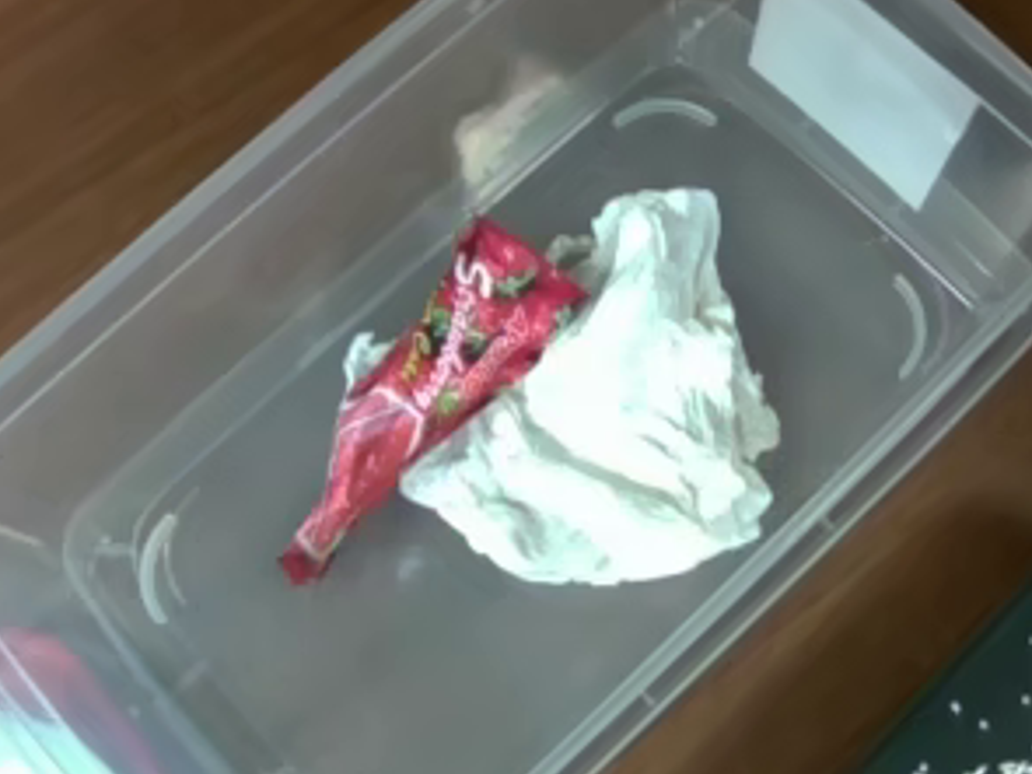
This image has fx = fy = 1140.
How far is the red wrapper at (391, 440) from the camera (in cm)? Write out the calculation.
Physical size ≈ 13.6 cm
Opposite edges: (291, 575), (534, 250)
Apparent size = √((534 - 291)² + (575 - 250)²) = 406 px
Depth = focal length × physical size / apparent size = 1140 × 13.6 / 406 = 38.2 cm
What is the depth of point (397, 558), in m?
0.397
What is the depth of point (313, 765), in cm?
38.1
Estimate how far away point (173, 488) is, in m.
0.404
